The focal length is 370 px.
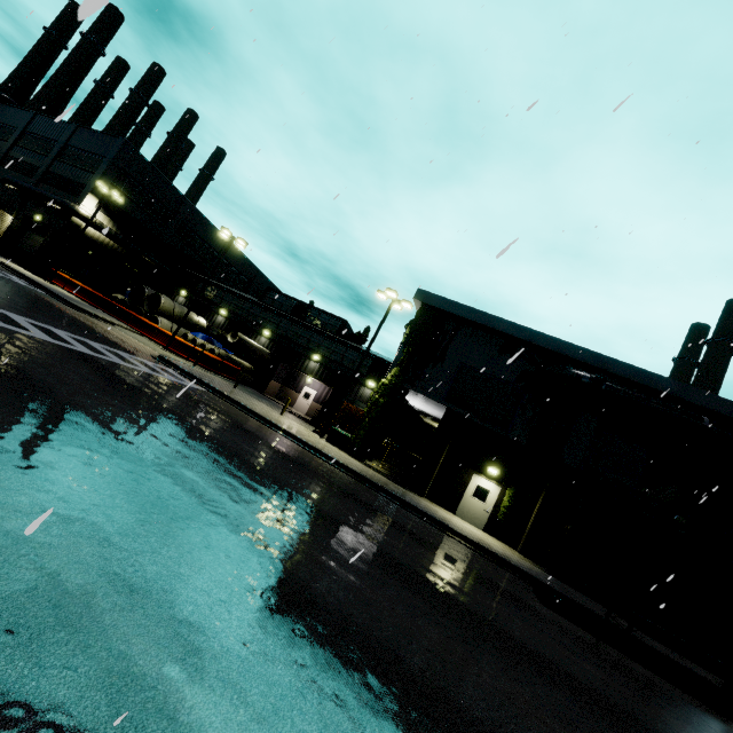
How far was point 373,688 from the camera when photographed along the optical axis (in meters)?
3.93

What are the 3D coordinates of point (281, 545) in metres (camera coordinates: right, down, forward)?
(-1.42, 2.98, 6.09)

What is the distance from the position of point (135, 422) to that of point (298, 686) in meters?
7.02

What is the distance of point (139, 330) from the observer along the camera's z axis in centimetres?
2853

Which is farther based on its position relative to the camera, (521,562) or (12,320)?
(521,562)

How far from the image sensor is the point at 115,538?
4.13 meters

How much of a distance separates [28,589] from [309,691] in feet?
8.50

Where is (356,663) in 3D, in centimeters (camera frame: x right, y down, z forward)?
(-11, 339, 418)

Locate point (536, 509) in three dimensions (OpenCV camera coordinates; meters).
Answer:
(8.32, 6.98, 17.94)

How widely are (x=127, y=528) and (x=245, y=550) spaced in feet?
5.34

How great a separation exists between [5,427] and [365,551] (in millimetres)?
6584

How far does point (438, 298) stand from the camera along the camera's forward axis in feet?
70.6

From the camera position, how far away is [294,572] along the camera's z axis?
5480 millimetres

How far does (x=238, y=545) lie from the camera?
5.38m

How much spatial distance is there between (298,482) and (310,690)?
7232 millimetres

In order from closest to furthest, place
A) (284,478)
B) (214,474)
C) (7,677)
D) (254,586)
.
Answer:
(7,677) < (254,586) < (214,474) < (284,478)

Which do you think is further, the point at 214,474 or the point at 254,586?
the point at 214,474

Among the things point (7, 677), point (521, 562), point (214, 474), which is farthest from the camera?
point (521, 562)

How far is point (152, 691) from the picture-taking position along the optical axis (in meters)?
2.71

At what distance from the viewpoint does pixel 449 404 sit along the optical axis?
20328mm

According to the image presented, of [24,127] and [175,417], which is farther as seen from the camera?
[24,127]

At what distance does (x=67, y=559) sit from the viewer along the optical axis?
11.5ft

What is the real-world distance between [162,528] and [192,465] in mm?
2932
